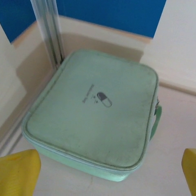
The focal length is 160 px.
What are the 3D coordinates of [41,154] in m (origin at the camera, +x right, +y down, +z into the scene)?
(-0.121, 0.122, 0.349)

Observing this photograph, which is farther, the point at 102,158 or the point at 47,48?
the point at 47,48

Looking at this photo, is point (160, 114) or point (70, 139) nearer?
point (70, 139)

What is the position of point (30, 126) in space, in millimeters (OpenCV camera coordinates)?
(-117, 50, 287)

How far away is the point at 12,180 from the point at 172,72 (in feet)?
1.469

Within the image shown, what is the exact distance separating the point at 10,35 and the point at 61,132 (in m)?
0.233

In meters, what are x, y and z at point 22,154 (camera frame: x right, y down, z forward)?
(-0.039, 0.030, 0.085)

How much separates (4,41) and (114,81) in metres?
0.238

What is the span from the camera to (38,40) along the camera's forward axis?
0.432 m

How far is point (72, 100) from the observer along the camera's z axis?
1.054ft

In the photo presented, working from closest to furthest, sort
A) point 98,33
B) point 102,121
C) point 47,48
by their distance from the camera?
point 102,121 → point 98,33 → point 47,48

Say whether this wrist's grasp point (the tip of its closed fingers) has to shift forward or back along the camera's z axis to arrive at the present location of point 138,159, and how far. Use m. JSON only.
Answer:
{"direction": "forward", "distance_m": 0.165}

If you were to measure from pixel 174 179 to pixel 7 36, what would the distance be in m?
0.454

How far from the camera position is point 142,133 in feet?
0.932

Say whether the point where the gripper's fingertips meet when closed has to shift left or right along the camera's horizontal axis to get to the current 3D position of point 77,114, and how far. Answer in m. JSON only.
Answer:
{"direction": "left", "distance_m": 0.046}

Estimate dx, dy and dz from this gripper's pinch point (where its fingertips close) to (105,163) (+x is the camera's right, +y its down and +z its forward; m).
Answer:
(0.005, 0.070, 0.162)

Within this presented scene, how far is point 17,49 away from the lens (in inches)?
14.69

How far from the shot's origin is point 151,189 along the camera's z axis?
312mm

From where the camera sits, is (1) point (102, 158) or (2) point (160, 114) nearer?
(1) point (102, 158)

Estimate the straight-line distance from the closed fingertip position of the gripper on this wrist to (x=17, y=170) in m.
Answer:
0.048

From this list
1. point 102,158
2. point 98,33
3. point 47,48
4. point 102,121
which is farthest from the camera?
point 47,48

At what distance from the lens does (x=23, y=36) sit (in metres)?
0.379

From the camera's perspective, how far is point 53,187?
1.034 feet

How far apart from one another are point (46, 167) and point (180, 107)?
361 mm

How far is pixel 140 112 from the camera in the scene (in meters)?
0.310

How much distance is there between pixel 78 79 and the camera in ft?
1.148

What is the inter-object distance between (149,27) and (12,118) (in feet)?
1.302
